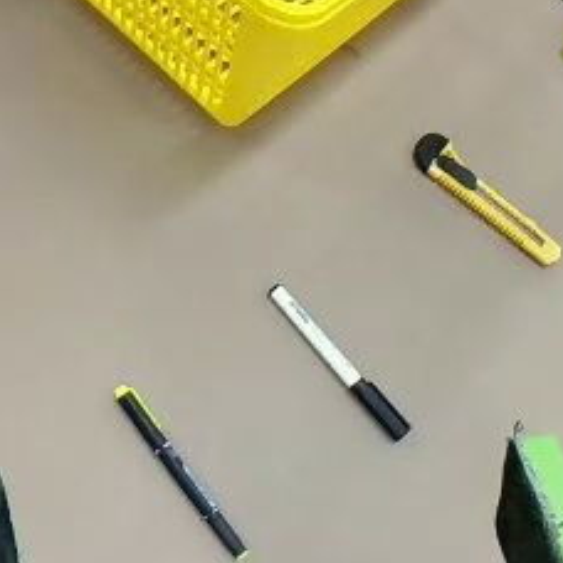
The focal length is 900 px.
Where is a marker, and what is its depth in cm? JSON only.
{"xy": [354, 381], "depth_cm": 59.4}
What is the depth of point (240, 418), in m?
0.576
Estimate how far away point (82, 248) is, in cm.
61.2
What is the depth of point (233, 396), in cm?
58.3
